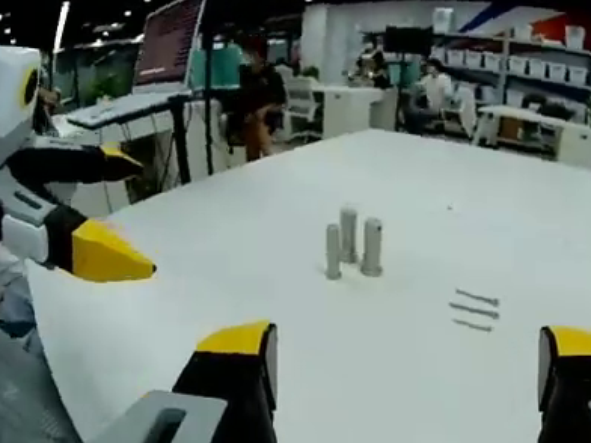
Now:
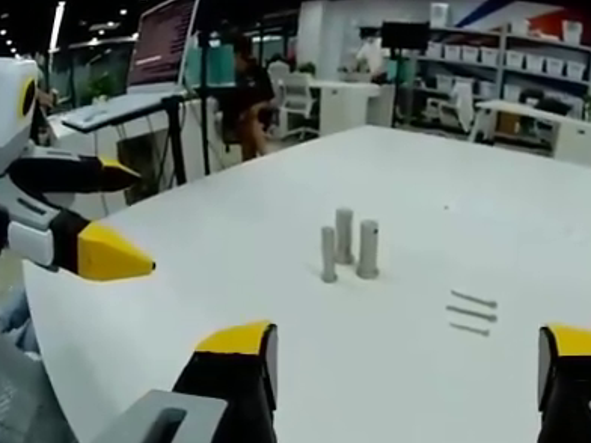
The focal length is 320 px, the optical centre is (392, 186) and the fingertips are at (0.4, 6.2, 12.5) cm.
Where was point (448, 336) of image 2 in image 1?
[451, 335]
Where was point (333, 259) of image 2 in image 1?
[338, 258]
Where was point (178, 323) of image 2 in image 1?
[181, 323]
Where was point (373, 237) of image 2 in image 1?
[376, 234]
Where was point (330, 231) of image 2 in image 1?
[335, 229]
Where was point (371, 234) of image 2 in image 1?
[375, 231]
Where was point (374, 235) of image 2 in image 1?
[378, 233]
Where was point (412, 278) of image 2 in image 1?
[415, 276]
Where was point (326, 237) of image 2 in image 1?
[331, 235]
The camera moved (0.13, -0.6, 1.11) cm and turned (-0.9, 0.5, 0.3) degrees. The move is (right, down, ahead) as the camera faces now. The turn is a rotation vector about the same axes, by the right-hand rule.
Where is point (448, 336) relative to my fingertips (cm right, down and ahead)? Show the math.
Same point in image 1: (451, 335)
Lens distortion: too large to triangulate
Depth ≈ 27.0 cm
Right of the camera ≈ 5.2 cm
Down from the camera ≈ 13.9 cm
Offset = (right, down, depth) − fingertips = (5.2, 13.9, 27.0) − (0.4, 6.2, 12.5) = (4.8, 7.7, 14.5) cm
Between the fingers? no
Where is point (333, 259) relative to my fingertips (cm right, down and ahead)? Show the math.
Same point in image 1: (338, 258)
Lens distortion: small
Corrected for the turn = (338, 258) rotated by (0.9, -0.5, -0.3) degrees = (336, 253)
Disparity in y = 253 − 259 = -6 px, too small to triangulate
Depth ≈ 33.9 cm
Right of the camera ≈ -6.4 cm
Down from the camera ≈ 8.0 cm
Offset = (right, down, depth) − fingertips = (-6.4, 8.0, 33.9) − (0.4, 6.2, 12.5) = (-6.8, 1.8, 21.4) cm
Between the fingers? no
